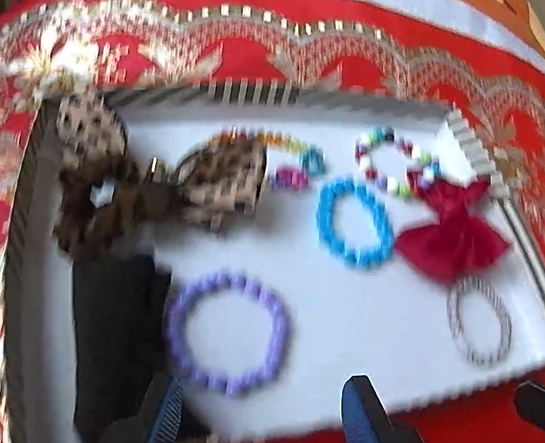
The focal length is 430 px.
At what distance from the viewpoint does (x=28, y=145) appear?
0.220 metres

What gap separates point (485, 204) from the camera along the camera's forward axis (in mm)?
312

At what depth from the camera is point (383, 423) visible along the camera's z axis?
0.295 ft

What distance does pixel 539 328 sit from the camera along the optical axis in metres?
0.256

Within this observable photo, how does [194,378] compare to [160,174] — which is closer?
[194,378]

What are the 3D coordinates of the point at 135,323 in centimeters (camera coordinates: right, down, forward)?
(-6.0, 4.3, 17.5)

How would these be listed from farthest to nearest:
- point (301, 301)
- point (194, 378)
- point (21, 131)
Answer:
point (21, 131), point (301, 301), point (194, 378)

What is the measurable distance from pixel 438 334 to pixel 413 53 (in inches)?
11.23

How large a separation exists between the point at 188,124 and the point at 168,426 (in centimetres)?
24.1

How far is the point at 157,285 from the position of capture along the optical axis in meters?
0.209

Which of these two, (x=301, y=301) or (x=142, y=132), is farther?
(x=142, y=132)

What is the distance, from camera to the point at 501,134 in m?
0.405

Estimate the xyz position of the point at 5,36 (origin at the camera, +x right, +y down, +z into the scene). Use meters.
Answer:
(-0.245, -0.185, 0.319)

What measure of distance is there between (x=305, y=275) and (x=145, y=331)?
0.105m

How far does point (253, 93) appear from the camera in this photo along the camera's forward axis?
297 millimetres

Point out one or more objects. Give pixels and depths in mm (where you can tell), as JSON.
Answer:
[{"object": "purple bead bracelet", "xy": [226, 333]}, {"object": "silver ring", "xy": [478, 320]}, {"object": "red bow", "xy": [456, 241], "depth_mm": 265}]

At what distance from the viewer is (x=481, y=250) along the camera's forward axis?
0.856 feet

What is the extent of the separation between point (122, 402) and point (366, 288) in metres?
0.160
